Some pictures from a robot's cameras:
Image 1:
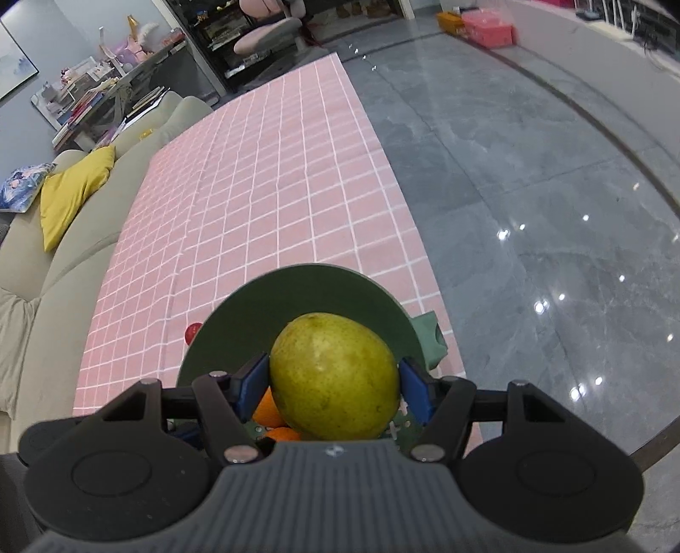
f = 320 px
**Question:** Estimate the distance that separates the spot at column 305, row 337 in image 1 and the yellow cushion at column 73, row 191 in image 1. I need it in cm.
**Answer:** 141 cm

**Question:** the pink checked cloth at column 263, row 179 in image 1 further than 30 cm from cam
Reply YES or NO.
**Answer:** YES

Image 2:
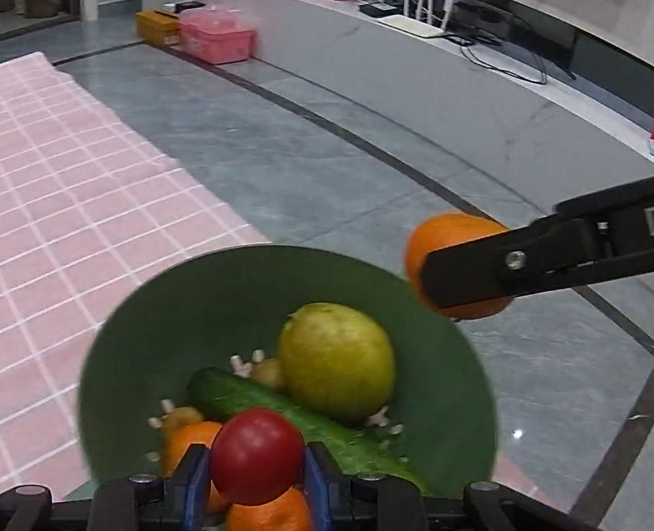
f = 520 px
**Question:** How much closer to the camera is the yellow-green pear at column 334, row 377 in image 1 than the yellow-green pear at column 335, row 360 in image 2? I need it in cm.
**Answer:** 15 cm

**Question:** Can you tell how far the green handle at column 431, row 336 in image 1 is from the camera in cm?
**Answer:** 18 cm

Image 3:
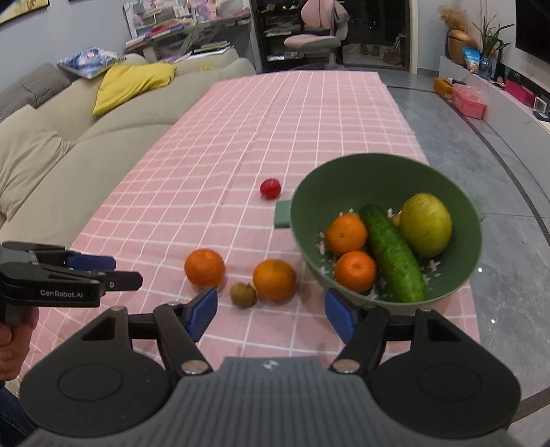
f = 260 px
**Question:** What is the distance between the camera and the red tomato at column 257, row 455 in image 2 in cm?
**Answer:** 13 cm

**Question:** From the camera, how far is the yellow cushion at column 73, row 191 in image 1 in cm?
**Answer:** 93 cm

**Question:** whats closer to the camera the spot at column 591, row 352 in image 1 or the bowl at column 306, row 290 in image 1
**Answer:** the bowl at column 306, row 290 in image 1

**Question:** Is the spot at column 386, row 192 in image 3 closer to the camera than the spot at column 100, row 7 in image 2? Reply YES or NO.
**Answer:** YES

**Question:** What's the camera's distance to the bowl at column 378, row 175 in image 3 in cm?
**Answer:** 29 cm

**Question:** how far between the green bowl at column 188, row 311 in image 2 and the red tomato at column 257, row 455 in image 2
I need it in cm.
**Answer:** 17 cm

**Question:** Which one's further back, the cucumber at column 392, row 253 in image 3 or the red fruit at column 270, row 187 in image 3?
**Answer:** the red fruit

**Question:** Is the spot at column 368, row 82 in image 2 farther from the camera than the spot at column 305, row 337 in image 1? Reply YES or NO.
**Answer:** YES

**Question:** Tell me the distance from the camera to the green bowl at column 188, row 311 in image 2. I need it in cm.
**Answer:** 29 cm

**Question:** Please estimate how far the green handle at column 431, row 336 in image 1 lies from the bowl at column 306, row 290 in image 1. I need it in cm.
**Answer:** 11 cm

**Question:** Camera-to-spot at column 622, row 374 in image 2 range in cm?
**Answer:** 96 cm

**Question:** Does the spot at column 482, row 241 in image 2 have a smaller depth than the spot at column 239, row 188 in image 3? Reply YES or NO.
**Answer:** YES

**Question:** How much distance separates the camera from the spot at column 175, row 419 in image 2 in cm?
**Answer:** 26 cm

